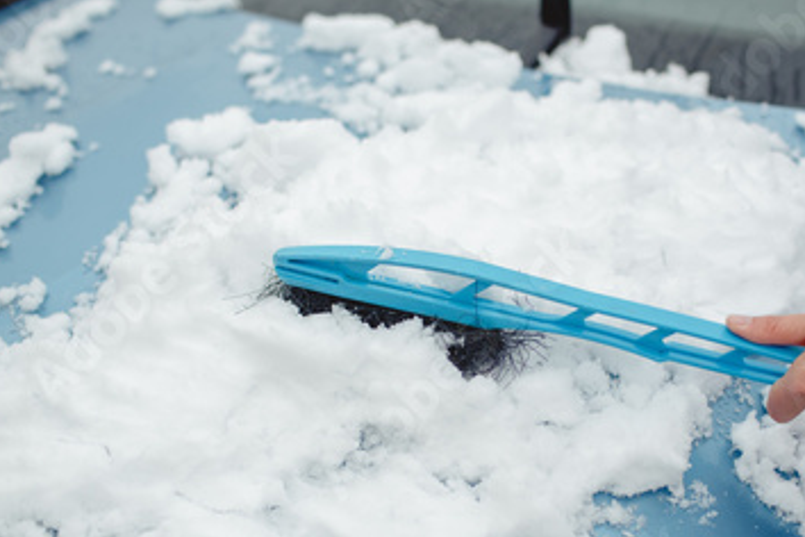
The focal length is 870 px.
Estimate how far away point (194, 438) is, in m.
0.555
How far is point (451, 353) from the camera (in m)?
0.599
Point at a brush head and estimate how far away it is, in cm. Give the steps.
Location: (453, 335)
Opposite edges: (264, 287), (530, 360)
Size in pixels = √((530 - 264)² + (360 - 287)²) = 276 px
Real size ≈ 19.0 cm
Depth = focal length · real size / size in pixels = 870 · 19.0 / 276 = 59.9 cm
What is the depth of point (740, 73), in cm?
82.0
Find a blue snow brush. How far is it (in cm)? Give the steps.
Location: (512, 306)
Opposite edges: (276, 260), (794, 356)
Size in pixels = √((794 - 276)² + (356 - 260)²) = 527 px
Real size ≈ 35.2 cm
Depth = focal length · real size / size in pixels = 870 · 35.2 / 527 = 58.1 cm
